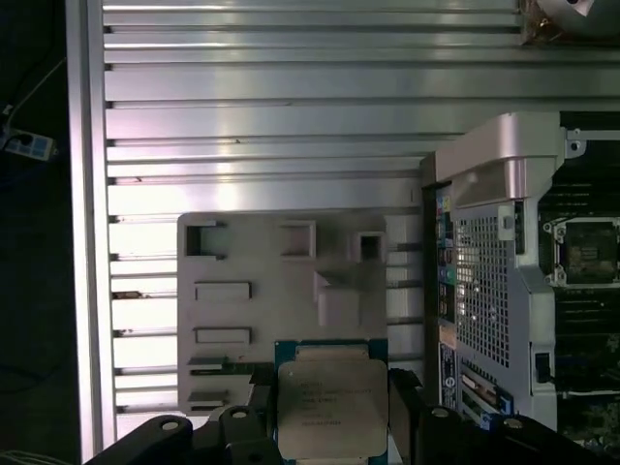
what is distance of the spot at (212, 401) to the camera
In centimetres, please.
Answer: 37.5 cm.
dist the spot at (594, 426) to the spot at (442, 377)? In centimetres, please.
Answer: 17.7 cm.
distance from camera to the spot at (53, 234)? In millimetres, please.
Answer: 1182 mm.
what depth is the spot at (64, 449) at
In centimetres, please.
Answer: 120.2 cm.
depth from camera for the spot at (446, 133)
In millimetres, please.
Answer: 417 mm.
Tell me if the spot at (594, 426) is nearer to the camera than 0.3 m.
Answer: No.
